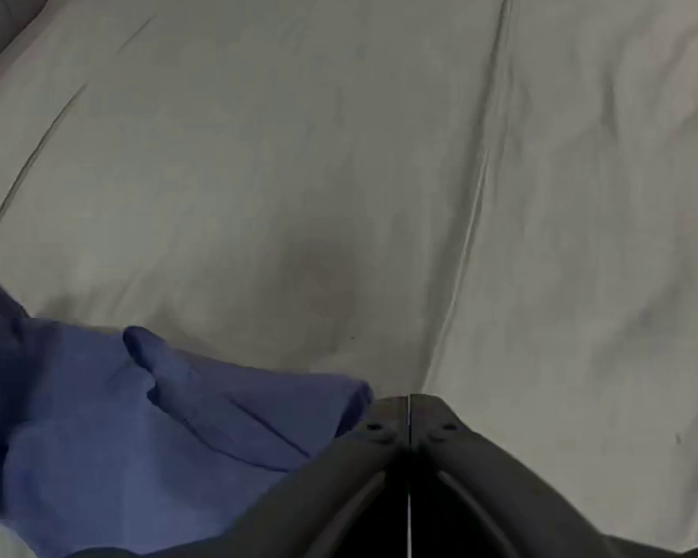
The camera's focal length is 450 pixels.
Q1. Depth to the spot at pixel (x=163, y=145), please.
A1. ~367 mm

Q2. Estimate depth: the spot at pixel (x=78, y=311).
A2. ~303 mm

Q3. Give the depth of the spot at pixel (x=543, y=43) relative to the camera.
A3. ~317 mm

